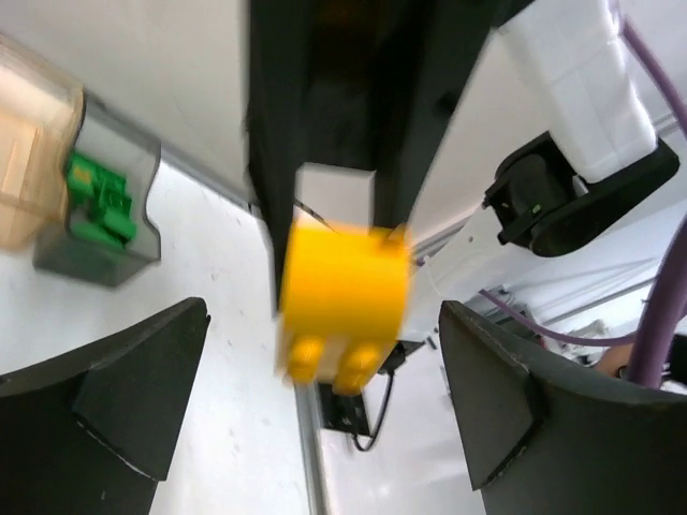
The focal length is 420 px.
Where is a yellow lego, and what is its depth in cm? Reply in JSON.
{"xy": [347, 274], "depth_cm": 10.9}
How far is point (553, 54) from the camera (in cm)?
24.5
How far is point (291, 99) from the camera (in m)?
0.136
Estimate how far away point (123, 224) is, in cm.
39.5
